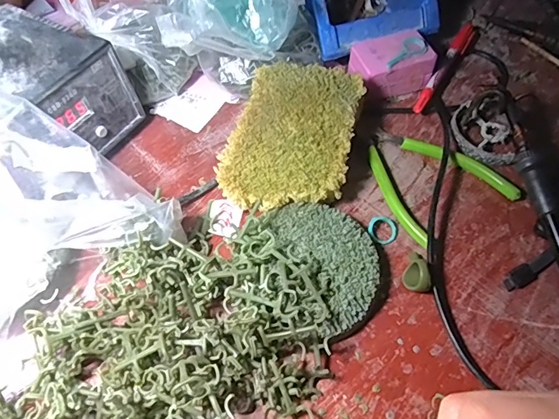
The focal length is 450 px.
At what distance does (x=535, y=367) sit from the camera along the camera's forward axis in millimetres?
296

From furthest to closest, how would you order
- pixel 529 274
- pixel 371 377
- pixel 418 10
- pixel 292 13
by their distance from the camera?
pixel 418 10, pixel 292 13, pixel 529 274, pixel 371 377

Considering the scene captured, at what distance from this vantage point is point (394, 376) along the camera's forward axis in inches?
11.55

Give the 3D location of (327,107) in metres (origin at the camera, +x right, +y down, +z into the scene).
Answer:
(0.039, -0.082, 0.359)

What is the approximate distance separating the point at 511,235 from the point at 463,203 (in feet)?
0.142

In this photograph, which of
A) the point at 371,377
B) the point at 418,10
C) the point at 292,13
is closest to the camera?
the point at 371,377

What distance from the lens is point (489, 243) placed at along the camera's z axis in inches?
13.62

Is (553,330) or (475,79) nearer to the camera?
(553,330)

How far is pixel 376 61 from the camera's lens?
1.320ft

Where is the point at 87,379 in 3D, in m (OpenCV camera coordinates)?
(-0.127, 0.113, 0.295)

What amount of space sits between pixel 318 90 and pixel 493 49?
0.226 m

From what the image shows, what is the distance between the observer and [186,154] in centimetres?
39.9

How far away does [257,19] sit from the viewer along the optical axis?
0.365 m

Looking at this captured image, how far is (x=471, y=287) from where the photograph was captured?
32.6 cm

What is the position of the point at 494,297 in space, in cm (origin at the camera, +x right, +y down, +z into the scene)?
(15.5, 6.3, 32.2)

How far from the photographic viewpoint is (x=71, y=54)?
1.093 ft

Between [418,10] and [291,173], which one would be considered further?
[418,10]

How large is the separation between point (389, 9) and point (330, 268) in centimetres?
33.4

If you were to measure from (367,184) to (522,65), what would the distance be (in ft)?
0.740

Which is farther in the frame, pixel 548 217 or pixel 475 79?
pixel 475 79

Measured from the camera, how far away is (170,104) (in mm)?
429

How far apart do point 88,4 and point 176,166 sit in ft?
0.534

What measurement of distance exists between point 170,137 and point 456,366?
300 millimetres
